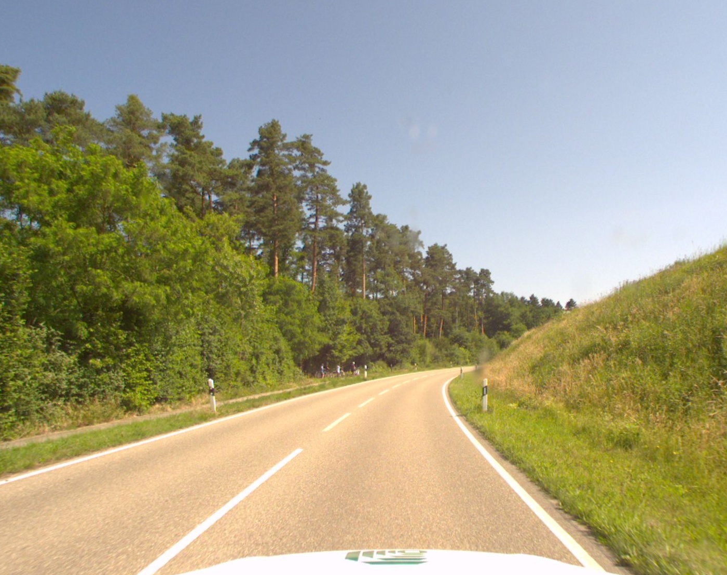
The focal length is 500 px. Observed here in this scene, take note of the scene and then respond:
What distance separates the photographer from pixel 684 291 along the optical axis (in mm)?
14718

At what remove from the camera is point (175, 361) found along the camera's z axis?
19898 millimetres

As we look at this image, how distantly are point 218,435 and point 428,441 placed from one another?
171 inches

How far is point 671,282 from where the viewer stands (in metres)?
16.4

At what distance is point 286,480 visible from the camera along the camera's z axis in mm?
6213

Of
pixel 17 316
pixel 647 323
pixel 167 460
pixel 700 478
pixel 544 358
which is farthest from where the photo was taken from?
pixel 544 358

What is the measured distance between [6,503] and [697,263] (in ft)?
61.2

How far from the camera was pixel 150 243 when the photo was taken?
56.4 ft

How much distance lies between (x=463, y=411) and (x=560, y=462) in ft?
25.4

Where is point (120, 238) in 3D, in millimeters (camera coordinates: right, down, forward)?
(-6912, -1293, 14904)

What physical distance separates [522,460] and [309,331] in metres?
34.0

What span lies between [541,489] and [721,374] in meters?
5.34

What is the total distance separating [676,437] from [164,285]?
51.0 ft

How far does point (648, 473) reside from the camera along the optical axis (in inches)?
230

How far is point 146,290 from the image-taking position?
50.5ft

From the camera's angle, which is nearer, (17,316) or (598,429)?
(598,429)

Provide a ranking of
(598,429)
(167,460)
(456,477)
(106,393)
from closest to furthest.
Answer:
(456,477) < (167,460) < (598,429) < (106,393)

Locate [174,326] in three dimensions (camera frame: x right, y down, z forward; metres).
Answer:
(-7.52, 1.62, 20.37)

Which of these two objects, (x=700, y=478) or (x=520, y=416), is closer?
(x=700, y=478)

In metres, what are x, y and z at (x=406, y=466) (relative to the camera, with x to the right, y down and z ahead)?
(0.62, 2.55, 6.96)

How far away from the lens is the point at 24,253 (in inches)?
628

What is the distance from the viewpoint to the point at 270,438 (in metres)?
9.62

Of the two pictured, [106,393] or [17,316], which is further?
[106,393]
